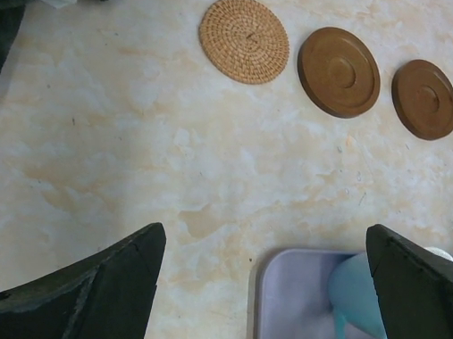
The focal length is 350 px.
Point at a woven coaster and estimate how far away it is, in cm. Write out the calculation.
Location: (244, 41)
Opposite edges: (211, 7), (278, 73)
Apparent span = sqrt((278 - 211)**2 + (73 - 7)**2) = 94 px
True span ~ 9.5 cm
Depth = focal length * true span / apparent span = 350 * 9.5 / 94 = 35.4 cm
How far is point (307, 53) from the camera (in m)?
0.385
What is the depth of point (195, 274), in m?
0.302
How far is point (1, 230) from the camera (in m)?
0.252
